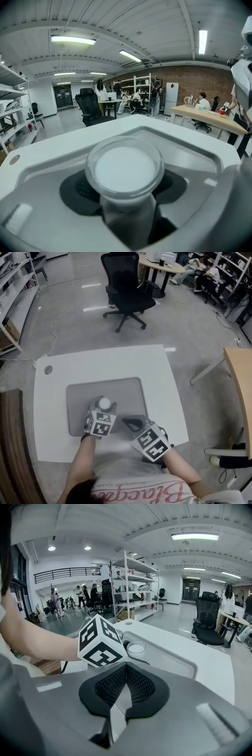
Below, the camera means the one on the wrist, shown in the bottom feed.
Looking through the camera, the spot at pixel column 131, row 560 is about 1047 mm away.
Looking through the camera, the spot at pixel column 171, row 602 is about 4045 mm away.
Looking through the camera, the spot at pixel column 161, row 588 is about 4076 mm away.
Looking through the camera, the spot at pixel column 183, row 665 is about 151 mm away.
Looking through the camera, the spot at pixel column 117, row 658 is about 102 mm away.
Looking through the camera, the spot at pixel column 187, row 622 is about 1754 mm away.
